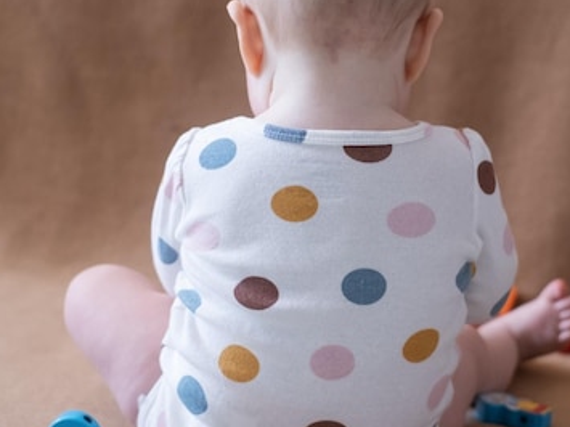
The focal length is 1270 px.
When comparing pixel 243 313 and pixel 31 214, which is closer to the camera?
pixel 243 313

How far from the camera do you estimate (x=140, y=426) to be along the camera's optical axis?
1.20 meters

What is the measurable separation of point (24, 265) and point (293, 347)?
0.83 m

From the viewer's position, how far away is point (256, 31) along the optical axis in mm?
1092

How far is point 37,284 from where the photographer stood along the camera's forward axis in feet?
5.67

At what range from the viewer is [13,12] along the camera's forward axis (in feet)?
5.90

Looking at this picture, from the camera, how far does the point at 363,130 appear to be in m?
1.04

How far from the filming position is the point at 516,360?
1.43 m

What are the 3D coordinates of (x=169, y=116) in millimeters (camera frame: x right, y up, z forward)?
(-160, 135, 1772)

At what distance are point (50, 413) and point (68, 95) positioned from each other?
2.06ft

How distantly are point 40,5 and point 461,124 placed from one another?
0.61m

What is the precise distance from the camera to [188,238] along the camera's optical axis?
1.08 m

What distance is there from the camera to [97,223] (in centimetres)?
179

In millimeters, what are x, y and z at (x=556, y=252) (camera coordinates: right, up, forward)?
(357, -52, 1670)

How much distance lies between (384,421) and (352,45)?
31cm

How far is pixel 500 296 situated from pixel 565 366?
1.44 feet

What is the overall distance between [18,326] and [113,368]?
0.34m

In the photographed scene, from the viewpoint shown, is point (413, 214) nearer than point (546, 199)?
Yes

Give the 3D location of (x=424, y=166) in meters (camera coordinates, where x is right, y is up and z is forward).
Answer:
(0.12, 0.04, 1.05)

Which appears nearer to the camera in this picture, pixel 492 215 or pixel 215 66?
pixel 492 215

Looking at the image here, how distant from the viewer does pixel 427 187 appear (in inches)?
41.2
